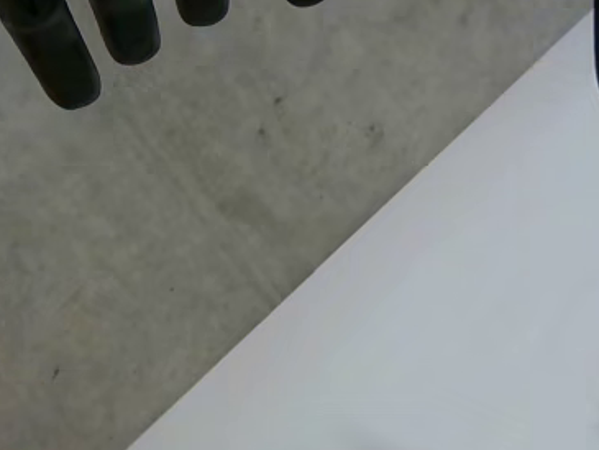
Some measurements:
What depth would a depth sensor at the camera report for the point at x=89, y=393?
The depth is 24 in.
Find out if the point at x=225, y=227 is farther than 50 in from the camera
no
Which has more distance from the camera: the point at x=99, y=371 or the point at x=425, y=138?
Probably the point at x=425, y=138.
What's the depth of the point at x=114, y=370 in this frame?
24 in from the camera.
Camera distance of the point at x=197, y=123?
It's roughly 26 in from the lens.
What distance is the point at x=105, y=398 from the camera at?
Around 24 in.
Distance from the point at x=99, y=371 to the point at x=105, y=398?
1 in or so.
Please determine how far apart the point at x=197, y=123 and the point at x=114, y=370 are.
Just about 10 in.
